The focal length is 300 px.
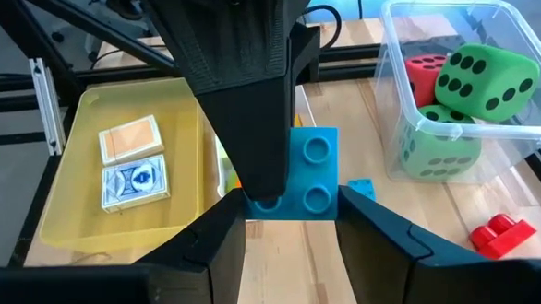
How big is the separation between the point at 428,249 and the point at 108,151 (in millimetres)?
486

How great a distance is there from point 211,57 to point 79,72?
1.864ft

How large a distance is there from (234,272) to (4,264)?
478 mm

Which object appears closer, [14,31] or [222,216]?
[222,216]

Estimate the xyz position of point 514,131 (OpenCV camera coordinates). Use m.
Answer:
(0.253, -0.021, 0.310)

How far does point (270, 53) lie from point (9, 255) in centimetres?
50.2

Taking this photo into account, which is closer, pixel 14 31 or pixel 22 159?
pixel 14 31

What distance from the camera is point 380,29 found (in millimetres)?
655

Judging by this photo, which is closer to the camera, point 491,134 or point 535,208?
point 491,134

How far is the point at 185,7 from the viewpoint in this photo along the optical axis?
0.290 ft

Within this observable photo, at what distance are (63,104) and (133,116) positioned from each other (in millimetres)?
126

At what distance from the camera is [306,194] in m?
0.097

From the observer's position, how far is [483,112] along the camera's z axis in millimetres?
366

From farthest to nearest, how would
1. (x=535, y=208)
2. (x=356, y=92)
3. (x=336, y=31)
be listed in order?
(x=336, y=31) → (x=356, y=92) → (x=535, y=208)

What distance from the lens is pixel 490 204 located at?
0.418m

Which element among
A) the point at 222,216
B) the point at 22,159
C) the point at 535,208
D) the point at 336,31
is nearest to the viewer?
the point at 222,216

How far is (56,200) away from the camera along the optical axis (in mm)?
376

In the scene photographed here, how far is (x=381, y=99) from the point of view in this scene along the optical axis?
48.4 centimetres

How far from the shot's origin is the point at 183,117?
1.689ft

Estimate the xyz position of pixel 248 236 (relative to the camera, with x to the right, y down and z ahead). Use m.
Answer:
(-0.029, 0.113, 0.401)

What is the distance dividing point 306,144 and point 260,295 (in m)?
0.315

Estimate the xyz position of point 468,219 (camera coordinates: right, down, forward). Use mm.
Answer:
(268, 92, 407)

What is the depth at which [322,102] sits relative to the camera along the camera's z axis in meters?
0.537
